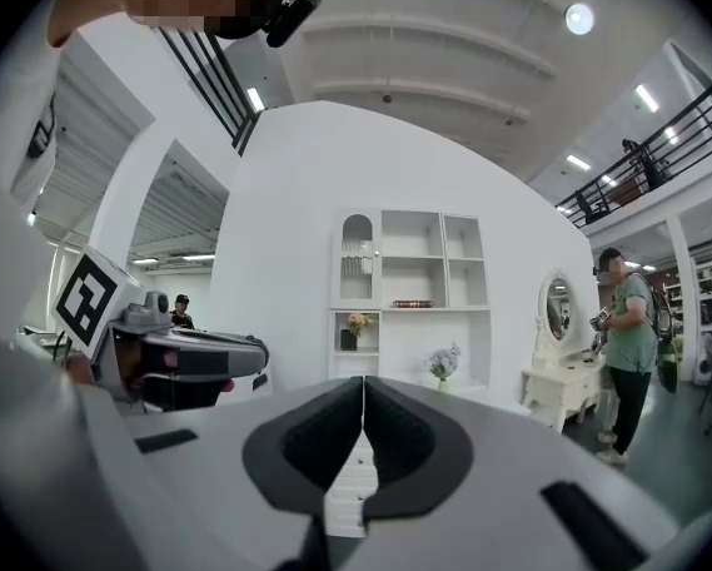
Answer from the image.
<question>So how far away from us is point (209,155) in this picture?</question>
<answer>Roughly 1.29 m.</answer>
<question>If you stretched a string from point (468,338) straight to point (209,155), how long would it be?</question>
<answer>Roughly 2.68 m.</answer>
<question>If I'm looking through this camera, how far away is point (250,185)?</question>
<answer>Roughly 1.61 m.</answer>
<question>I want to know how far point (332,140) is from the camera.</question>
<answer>Roughly 1.64 m.</answer>
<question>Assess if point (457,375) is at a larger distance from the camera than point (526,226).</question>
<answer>No.</answer>
